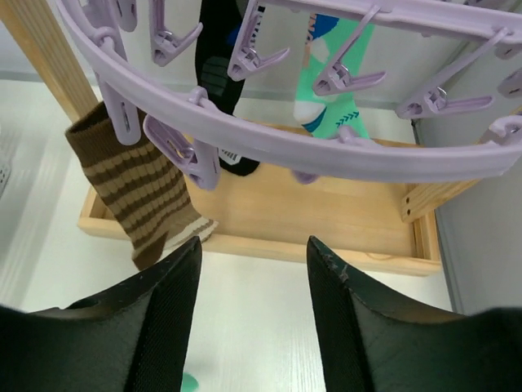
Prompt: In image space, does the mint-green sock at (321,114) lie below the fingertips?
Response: No.

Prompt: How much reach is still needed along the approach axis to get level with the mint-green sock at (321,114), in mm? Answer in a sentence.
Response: Ignoring sideways offset, the mint-green sock at (321,114) is ahead of the fingertips along the tool axis by 350 mm.

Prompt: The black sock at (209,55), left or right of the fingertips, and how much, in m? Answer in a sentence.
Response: Relative to the jaws, the side-to-side position of the black sock at (209,55) is 0.063 m to the left.

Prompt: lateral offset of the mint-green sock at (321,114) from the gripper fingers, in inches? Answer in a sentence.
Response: The lateral move that lines the hand up with the mint-green sock at (321,114) is 4.0 in to the right.

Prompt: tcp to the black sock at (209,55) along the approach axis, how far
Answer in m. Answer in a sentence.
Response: The fingertips would draw level with the black sock at (209,55) after a forward move of 0.329 m.

